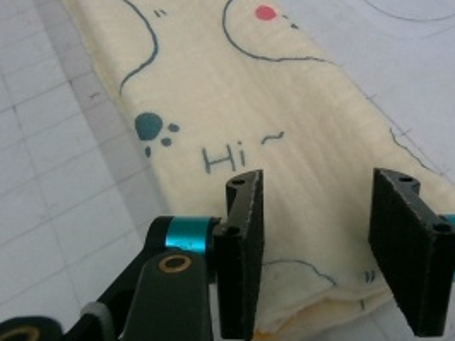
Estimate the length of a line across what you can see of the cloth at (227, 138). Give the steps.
Physical size ≈ 6.3 cm
Opposite edges: (159, 181), (339, 69)
Size in the image = √((339 - 159)² + (181 - 69)²) = 212 px
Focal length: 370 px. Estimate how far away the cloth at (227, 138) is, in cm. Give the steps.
Depth = focal length · physical size / size in the image = 370 · 6.3 / 212 = 11.0 cm
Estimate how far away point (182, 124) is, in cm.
10.7
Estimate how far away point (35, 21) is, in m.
0.174
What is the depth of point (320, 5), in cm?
16.6
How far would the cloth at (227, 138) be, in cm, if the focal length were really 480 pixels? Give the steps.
Depth = focal length · physical size / size in the image = 480 · 6.3 / 212 = 14.3 cm
